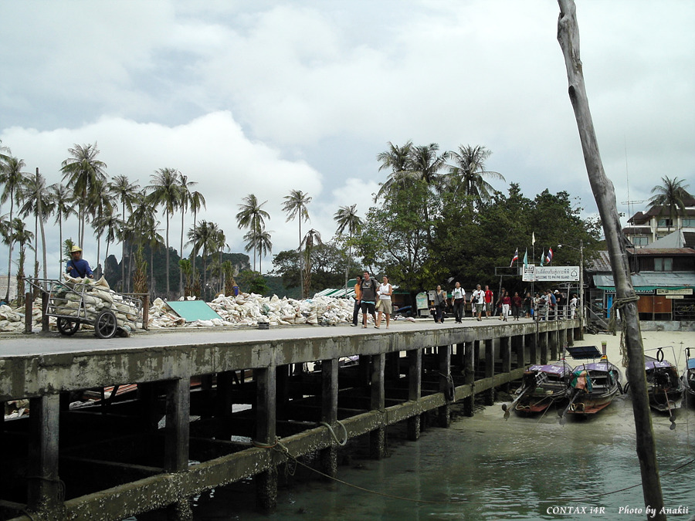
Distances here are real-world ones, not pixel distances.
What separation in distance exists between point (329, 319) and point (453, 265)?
84.1 ft

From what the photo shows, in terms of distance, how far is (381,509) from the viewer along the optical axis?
33.8ft

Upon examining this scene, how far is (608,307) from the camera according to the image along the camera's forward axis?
142 ft

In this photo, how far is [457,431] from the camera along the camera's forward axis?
55.3ft

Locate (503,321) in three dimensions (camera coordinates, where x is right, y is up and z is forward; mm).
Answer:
(7017, -2737, 27844)

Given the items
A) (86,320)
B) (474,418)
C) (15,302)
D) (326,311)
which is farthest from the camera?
(15,302)

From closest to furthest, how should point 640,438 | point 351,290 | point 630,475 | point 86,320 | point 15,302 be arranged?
point 640,438
point 86,320
point 630,475
point 15,302
point 351,290

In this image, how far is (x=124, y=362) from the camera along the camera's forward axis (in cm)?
715

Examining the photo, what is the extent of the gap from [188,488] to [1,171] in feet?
174

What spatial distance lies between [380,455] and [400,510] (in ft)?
10.3

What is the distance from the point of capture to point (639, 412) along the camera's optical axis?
6164 millimetres

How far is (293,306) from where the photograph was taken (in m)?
24.2

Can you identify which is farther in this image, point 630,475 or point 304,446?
point 630,475

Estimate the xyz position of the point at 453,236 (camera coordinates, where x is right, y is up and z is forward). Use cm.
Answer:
(767, 173, 4484)

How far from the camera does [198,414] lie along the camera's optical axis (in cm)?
1516

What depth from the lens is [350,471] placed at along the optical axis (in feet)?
40.9

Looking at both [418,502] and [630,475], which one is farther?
[630,475]

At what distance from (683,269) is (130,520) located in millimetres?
46128

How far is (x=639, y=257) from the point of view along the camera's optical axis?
4631 centimetres

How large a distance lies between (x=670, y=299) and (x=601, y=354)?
75.5ft

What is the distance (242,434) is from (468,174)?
4466 centimetres

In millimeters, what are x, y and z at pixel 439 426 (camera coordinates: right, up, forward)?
(2572, -4628, 17297)

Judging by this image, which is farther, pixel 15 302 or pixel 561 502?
pixel 15 302
